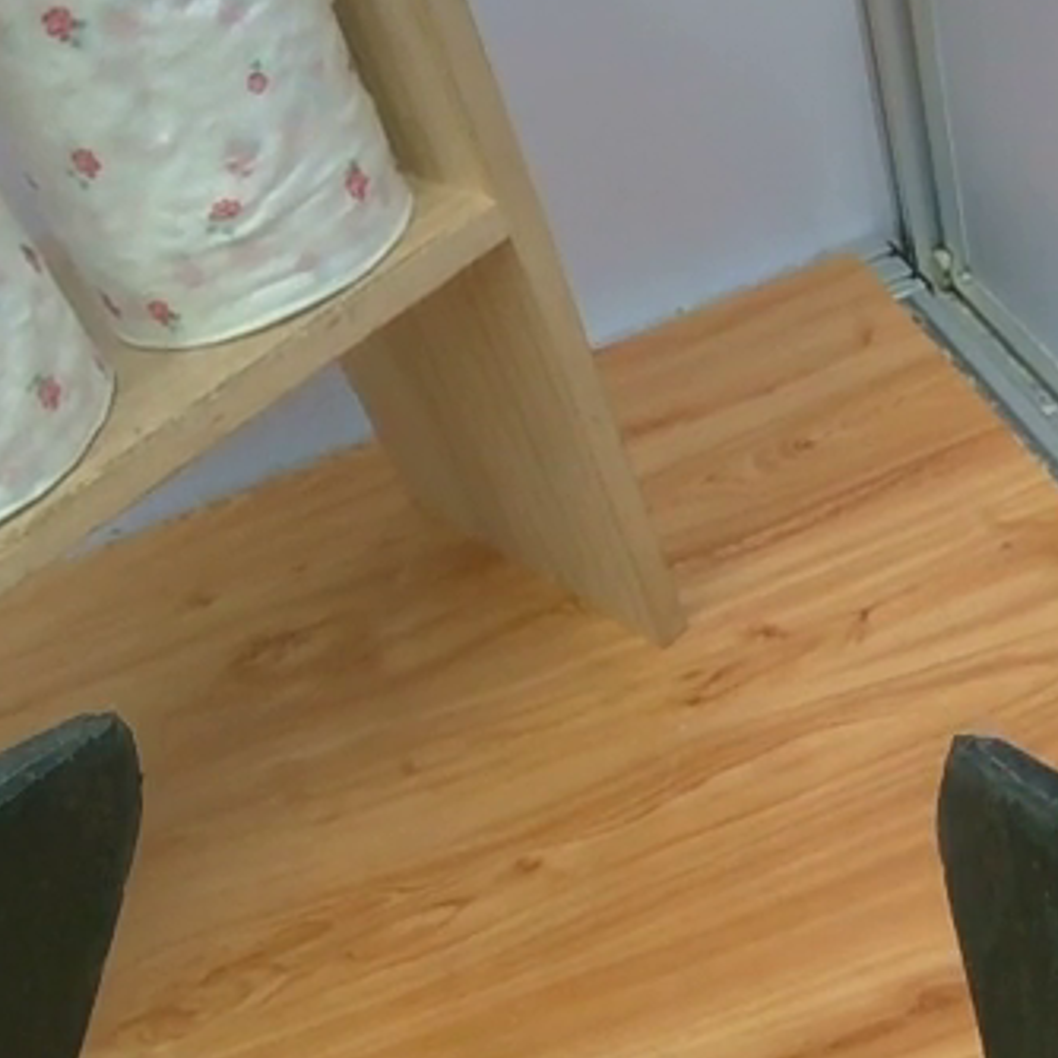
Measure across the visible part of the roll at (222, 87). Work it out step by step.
True size ≈ 10.0 cm
Edges: (29, 171), (343, 36)
Apparent size = √((343 − 29)² + (171 − 36)²) = 342 px
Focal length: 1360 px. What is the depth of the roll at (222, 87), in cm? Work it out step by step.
Depth = focal length × true size ÷ apparent size = 1360 × 10.0 ÷ 342 = 39.8 cm
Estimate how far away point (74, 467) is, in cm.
39.7
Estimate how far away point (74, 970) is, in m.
0.133
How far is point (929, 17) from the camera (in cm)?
69.0
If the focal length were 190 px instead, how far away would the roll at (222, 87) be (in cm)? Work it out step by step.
Depth = focal length × true size ÷ apparent size = 190 × 10.0 ÷ 342 = 5.6 cm
